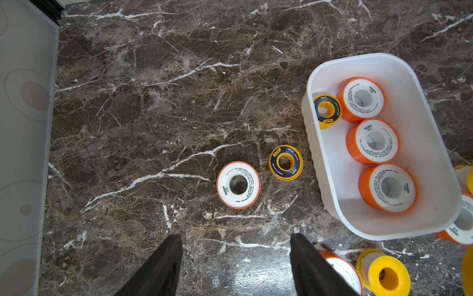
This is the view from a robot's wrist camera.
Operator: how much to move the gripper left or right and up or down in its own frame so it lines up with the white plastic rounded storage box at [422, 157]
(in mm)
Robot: Right: 282 millimetres, then down: 36 millimetres.
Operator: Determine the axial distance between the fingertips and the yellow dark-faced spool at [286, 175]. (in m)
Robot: 0.164 metres.
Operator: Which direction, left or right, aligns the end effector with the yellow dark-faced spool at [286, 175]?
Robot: Right.
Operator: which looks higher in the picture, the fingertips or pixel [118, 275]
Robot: The fingertips.
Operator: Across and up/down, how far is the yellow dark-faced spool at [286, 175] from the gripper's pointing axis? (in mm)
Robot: Right: 86 millimetres, then down: 74 millimetres.
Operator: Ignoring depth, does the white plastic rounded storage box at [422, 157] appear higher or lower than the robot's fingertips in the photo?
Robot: Higher.
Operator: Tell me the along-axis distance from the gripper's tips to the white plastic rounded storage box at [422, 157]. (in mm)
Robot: 152 millimetres.
